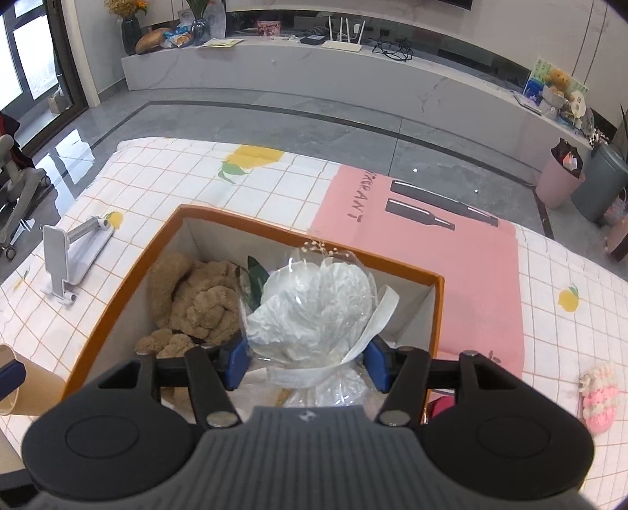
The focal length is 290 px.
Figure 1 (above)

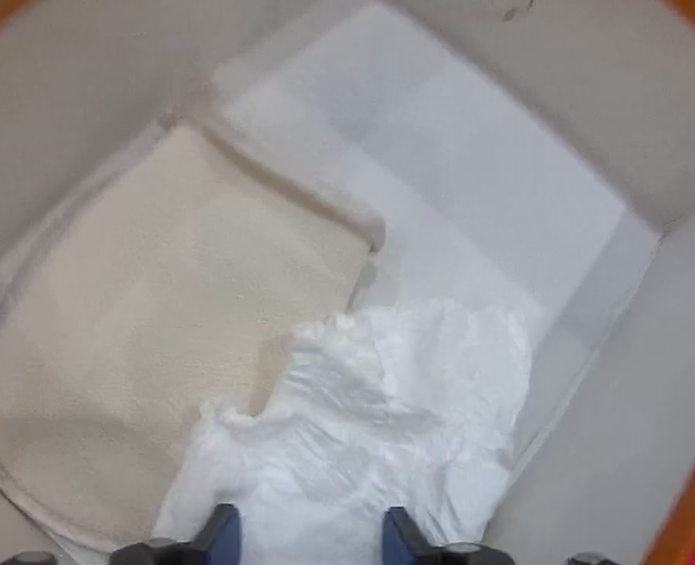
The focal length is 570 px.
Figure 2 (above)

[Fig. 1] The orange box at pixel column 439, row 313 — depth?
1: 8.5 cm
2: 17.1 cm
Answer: 2: 17.1 cm
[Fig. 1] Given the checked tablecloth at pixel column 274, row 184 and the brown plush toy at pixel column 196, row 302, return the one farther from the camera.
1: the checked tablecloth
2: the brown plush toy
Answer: 1: the checked tablecloth
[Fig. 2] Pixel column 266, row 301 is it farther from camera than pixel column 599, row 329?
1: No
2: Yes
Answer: 1: No
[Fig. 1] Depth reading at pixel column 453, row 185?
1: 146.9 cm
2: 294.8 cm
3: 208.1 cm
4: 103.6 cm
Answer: 4: 103.6 cm
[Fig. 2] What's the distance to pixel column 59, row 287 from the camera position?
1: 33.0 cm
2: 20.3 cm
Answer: 2: 20.3 cm
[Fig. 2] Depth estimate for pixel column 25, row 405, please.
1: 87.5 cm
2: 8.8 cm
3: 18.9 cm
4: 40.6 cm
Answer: 3: 18.9 cm
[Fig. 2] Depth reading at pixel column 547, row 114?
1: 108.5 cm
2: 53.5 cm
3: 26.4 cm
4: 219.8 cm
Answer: 3: 26.4 cm
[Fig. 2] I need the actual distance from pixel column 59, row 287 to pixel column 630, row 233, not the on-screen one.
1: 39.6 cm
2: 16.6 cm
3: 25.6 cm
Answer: 3: 25.6 cm
